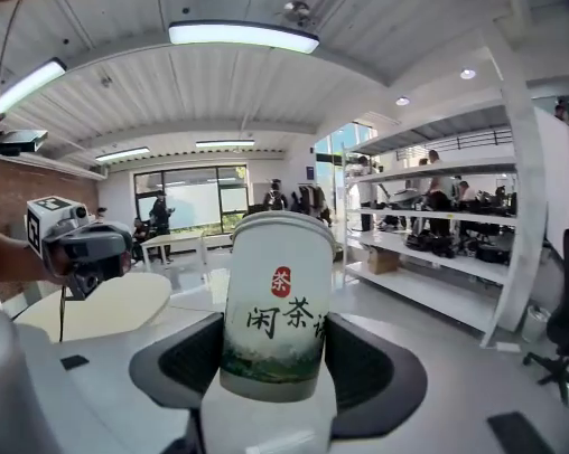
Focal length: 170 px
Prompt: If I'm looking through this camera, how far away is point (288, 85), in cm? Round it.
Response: Approximately 220 cm

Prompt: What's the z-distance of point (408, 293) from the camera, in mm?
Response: Approximately 1667 mm

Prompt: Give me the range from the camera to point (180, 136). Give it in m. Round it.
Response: Approximately 3.27 m

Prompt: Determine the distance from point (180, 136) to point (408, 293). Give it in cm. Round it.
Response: Approximately 505 cm

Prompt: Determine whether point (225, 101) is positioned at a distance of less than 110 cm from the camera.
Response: Nope

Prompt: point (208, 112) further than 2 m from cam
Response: Yep

